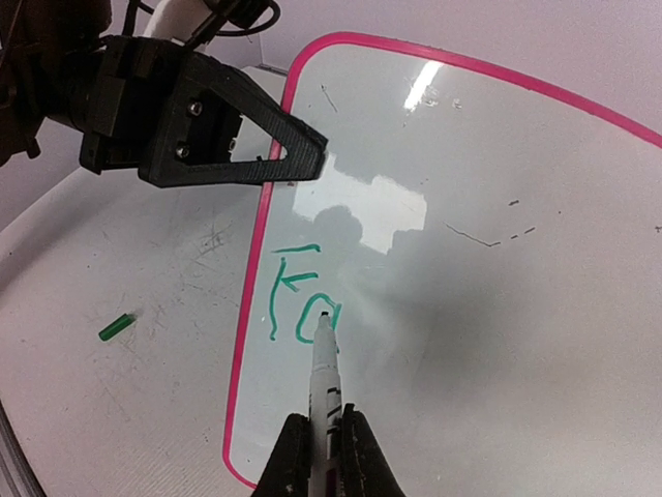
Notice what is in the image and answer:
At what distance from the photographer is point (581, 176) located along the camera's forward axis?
0.121 metres

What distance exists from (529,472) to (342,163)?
0.661 ft

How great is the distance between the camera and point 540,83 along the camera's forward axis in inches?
4.64

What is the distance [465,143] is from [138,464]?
0.352 metres

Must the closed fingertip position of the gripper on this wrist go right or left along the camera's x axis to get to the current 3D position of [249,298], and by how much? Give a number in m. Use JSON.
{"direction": "left", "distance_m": 0.041}

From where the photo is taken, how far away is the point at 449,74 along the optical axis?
13.0 centimetres

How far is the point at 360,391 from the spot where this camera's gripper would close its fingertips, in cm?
8.8

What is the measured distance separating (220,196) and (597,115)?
0.427 m

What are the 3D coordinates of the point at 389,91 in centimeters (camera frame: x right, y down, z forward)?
(2.8, -6.7, 13.9)

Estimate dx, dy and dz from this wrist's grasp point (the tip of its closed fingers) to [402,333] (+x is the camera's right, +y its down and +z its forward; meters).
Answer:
(0.035, -0.012, 0.068)

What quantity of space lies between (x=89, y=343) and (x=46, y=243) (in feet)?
0.673

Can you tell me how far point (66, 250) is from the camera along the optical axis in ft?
1.338

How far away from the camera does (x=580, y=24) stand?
0.301 metres

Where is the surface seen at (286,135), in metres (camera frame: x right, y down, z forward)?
(-0.016, -0.050, 0.150)

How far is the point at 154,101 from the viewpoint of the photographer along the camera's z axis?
144 millimetres

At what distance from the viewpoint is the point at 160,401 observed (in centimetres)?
29.5

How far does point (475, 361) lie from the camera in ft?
0.505

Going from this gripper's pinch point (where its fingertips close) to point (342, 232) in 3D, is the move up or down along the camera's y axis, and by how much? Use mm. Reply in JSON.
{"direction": "up", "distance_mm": 59}

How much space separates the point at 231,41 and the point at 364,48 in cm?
69.3

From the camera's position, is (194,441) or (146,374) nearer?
(194,441)

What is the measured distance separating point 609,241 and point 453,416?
0.115 metres

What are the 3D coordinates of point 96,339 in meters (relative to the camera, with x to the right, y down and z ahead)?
(-0.249, 0.098, 0.331)

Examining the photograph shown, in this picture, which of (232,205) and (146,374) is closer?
(146,374)

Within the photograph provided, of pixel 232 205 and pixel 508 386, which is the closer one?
pixel 508 386

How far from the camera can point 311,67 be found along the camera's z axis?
0.147 meters

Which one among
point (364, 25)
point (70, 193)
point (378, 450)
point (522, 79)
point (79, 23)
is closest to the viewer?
point (378, 450)

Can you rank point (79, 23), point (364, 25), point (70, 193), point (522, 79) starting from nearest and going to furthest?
point (522, 79) → point (79, 23) → point (70, 193) → point (364, 25)
